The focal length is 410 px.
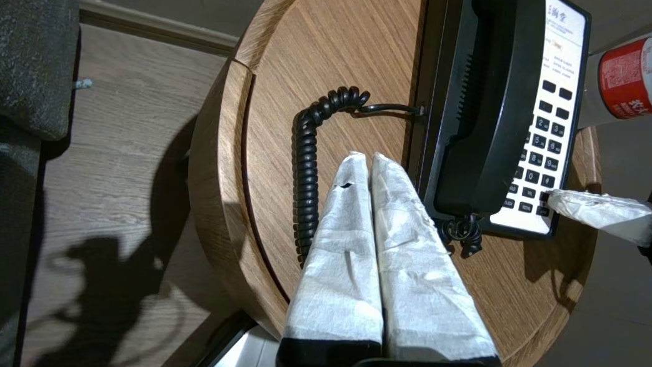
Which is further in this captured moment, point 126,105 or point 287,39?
point 126,105

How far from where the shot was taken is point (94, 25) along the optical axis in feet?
2.476

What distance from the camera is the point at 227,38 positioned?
2.657 feet

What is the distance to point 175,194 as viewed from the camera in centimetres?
81.8

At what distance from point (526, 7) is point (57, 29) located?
0.517 metres

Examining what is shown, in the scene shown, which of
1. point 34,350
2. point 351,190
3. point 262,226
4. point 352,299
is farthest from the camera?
point 34,350

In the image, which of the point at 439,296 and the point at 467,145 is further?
the point at 467,145

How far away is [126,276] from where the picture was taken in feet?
2.586

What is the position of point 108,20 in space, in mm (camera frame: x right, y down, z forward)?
(-402, -301, 755)

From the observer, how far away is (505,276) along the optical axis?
0.387 meters

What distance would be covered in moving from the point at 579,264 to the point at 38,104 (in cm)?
60.5

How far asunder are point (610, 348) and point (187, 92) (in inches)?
41.99

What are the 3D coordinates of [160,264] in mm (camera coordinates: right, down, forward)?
(-329, 162, 813)

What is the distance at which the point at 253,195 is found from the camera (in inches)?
10.87

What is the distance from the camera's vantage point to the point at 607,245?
3.044 ft

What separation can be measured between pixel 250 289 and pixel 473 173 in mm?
170

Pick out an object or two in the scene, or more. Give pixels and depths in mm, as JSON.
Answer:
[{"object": "handset", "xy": [492, 82], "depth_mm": 277}]

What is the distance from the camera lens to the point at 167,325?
824 millimetres
